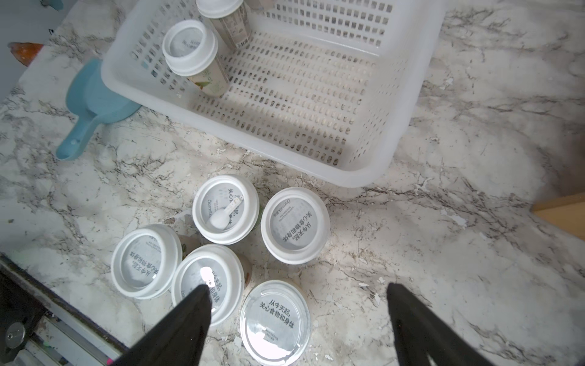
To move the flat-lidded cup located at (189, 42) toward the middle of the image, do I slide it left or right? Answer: right
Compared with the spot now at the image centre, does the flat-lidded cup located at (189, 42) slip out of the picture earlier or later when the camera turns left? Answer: later
